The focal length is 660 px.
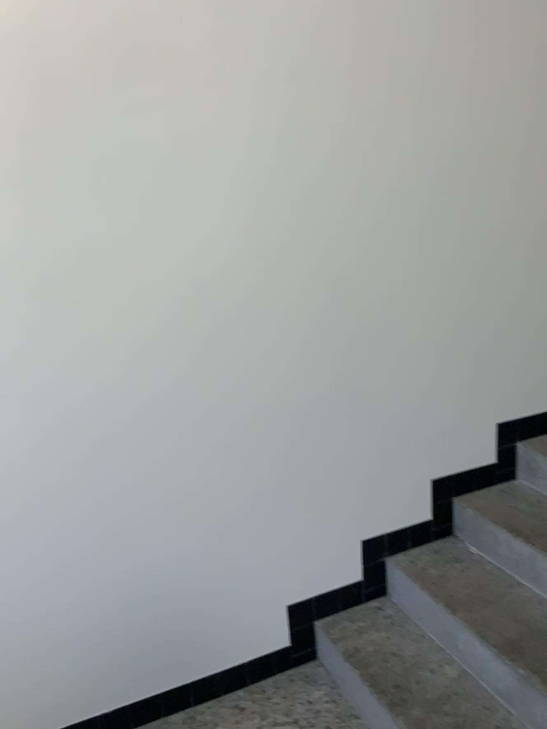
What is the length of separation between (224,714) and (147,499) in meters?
0.76

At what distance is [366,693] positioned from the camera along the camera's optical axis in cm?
198

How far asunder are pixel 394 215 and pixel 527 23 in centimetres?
77

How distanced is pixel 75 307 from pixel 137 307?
0.16 meters

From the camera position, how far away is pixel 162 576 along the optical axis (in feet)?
6.60

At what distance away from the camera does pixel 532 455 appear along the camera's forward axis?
2432 millimetres

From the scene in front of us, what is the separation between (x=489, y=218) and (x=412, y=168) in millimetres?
362

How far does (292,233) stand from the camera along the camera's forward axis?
1.95 meters

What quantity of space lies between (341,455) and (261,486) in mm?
297

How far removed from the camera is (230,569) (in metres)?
2.11

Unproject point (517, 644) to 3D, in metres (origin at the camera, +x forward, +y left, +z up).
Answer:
(1.85, -0.69, -0.79)

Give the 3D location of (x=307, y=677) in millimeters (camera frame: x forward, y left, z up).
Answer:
(2214, -115, -1056)

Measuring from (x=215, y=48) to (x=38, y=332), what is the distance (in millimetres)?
880

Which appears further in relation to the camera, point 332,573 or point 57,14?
point 332,573

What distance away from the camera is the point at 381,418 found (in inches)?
87.8

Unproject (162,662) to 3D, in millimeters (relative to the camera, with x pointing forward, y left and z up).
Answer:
(2080, 351, -943)

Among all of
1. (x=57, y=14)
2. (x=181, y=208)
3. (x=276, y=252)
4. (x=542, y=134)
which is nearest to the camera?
(x=57, y=14)

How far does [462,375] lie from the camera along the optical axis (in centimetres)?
233

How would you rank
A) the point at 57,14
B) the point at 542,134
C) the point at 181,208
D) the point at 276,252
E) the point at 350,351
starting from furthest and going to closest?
the point at 542,134 > the point at 350,351 > the point at 276,252 > the point at 181,208 > the point at 57,14

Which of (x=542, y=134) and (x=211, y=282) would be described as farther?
(x=542, y=134)

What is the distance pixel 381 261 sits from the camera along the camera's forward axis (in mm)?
2095

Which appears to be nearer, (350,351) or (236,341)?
(236,341)

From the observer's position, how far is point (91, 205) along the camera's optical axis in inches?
66.7
